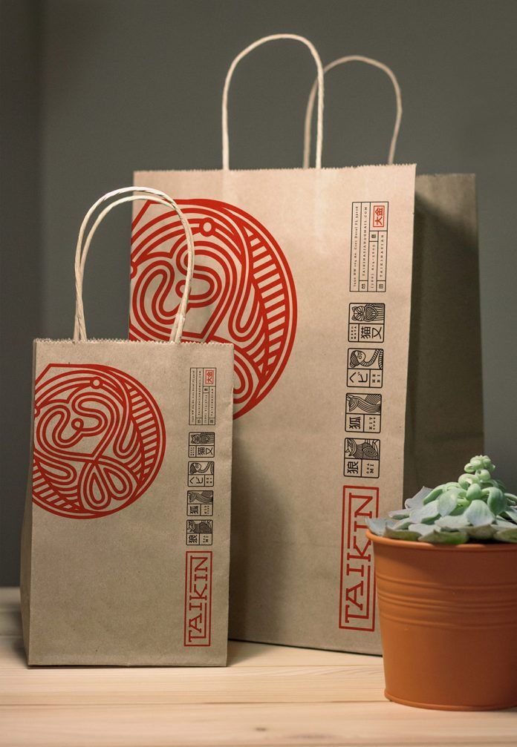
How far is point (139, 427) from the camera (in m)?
1.345
